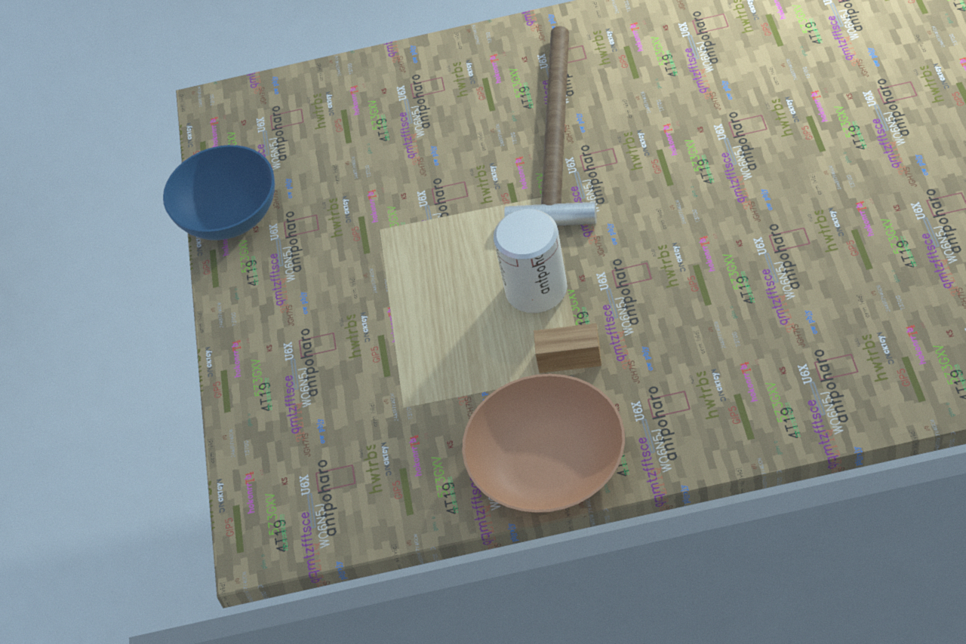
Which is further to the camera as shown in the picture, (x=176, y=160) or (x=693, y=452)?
(x=176, y=160)

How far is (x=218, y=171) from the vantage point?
221.9cm

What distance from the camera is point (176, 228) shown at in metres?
3.345

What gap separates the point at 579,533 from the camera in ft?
9.238

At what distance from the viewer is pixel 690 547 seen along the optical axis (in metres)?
1.506

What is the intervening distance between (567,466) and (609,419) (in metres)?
0.069

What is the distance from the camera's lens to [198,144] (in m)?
2.286

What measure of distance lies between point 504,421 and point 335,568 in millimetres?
248

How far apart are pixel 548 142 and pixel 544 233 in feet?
0.774

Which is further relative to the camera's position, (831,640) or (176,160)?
(176,160)

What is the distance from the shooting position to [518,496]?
1879mm

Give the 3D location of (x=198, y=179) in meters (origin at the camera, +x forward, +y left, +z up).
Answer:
(2.213, 0.365, 0.183)

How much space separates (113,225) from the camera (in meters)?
3.374

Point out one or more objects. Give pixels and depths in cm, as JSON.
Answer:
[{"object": "can", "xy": [530, 260], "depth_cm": 195.4}, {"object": "bowl", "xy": [543, 443], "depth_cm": 192.3}]

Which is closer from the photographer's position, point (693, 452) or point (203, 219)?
point (693, 452)

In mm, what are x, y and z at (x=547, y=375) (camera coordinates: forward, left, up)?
(1930, -72, -59)

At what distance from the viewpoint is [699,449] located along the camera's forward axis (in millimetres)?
1894

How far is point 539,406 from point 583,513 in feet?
0.466
